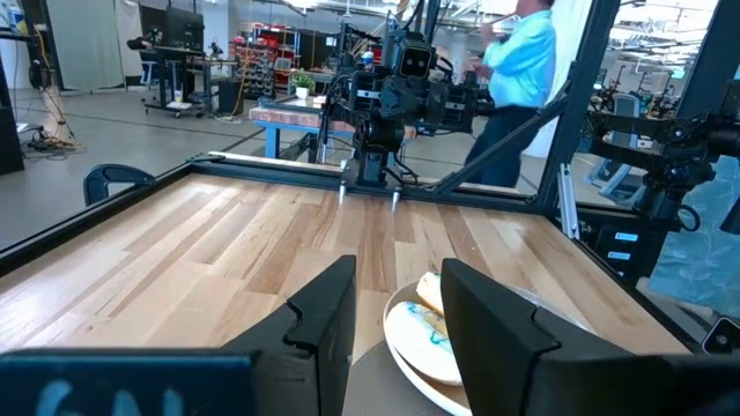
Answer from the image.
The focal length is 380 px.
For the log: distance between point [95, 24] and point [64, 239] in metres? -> 5.119
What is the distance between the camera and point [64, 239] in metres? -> 0.462
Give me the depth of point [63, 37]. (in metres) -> 4.106
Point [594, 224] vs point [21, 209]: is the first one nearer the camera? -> Yes
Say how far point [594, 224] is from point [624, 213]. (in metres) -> 0.070
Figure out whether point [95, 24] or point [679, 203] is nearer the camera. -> point [679, 203]
